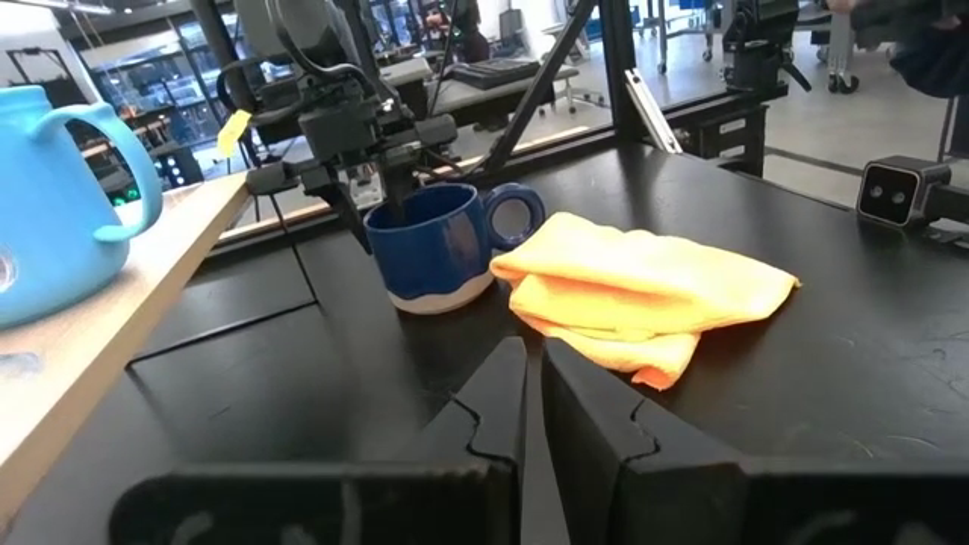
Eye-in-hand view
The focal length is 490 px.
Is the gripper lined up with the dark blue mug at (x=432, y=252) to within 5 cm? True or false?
false
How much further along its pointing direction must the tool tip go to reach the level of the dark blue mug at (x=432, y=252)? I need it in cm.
Estimated 28.2 cm.
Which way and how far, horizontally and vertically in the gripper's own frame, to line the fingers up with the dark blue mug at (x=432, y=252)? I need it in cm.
Move the gripper 5.7 cm left and 6.1 cm down.
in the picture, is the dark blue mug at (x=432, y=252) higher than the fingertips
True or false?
True.
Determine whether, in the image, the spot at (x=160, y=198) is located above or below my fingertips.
The spot at (x=160, y=198) appears above the fingertips in the image.
